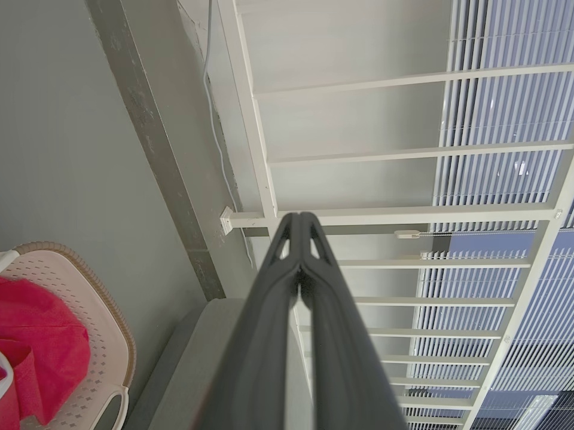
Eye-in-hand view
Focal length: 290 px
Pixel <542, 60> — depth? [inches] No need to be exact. It's roughly 28 inches from the lens.
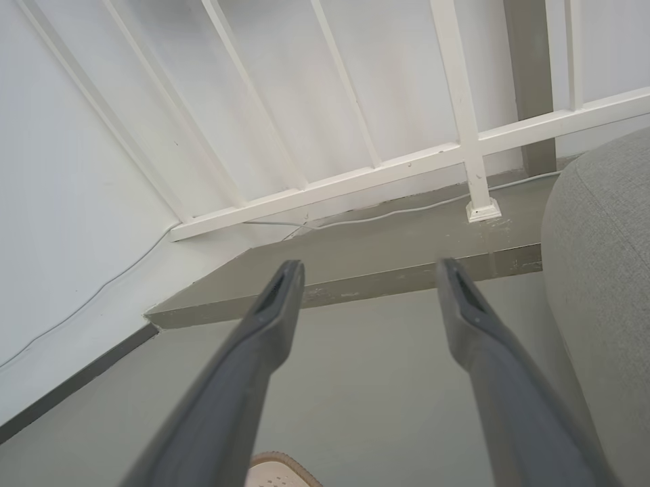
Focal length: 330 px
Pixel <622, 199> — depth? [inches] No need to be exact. It's roughly 10 inches from the lens.
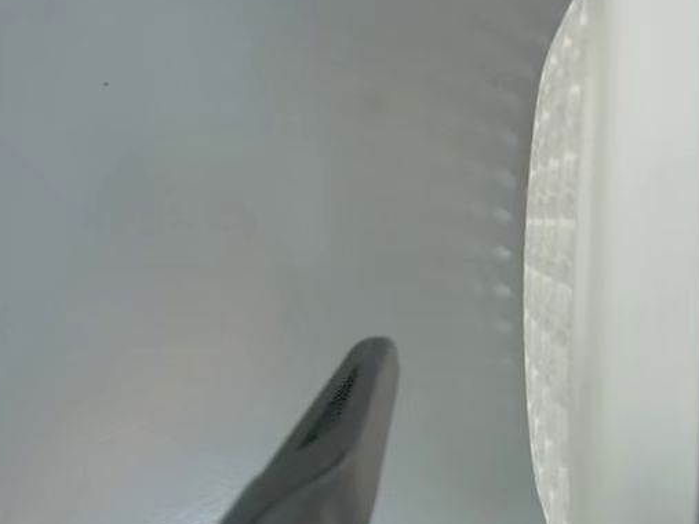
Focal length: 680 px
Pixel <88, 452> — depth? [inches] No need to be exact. It's roughly 9 inches from the lens.
